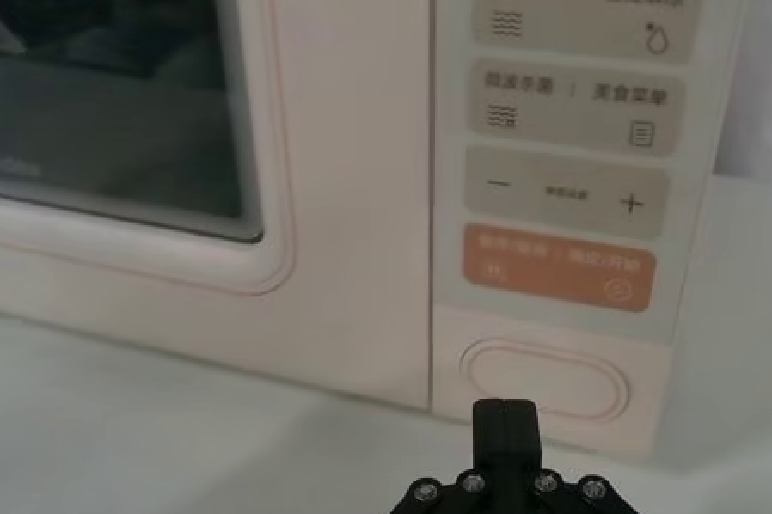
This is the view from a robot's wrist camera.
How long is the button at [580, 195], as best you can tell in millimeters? I'd say 58 millimeters.
